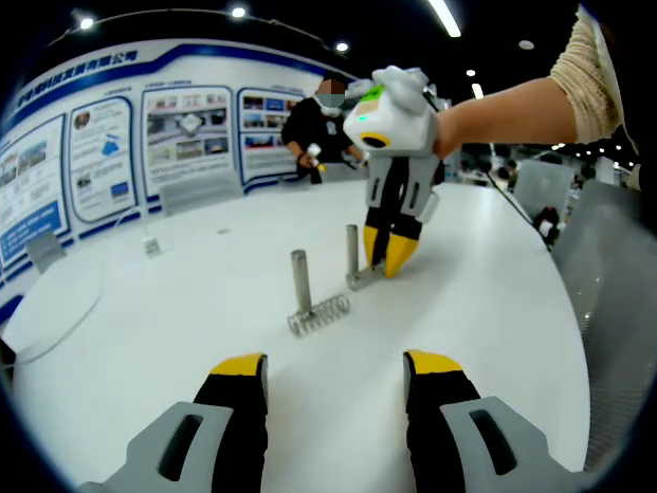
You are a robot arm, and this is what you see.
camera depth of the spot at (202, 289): 22.8 cm
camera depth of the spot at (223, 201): 100.9 cm
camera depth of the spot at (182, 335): 15.4 cm
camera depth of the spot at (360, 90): 220.2 cm
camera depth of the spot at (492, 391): 8.8 cm
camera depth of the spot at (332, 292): 21.8 cm
